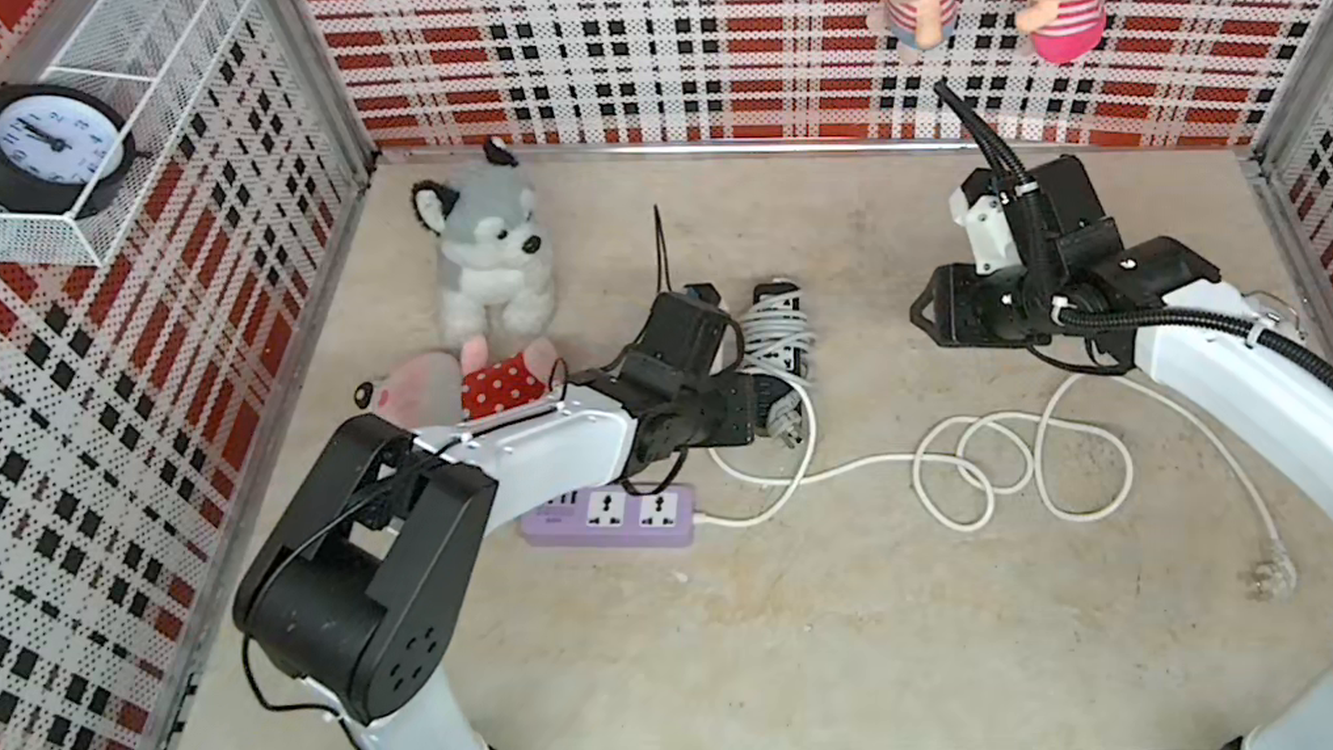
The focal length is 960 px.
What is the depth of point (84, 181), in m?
0.646
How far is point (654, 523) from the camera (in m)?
0.892
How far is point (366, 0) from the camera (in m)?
1.098
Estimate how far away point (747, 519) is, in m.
0.918
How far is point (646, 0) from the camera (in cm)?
112.0
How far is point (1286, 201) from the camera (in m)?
1.245
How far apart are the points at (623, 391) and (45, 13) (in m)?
0.537
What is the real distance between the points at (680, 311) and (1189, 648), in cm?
54.7
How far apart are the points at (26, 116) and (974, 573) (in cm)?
83.1
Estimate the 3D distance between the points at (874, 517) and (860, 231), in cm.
36.1
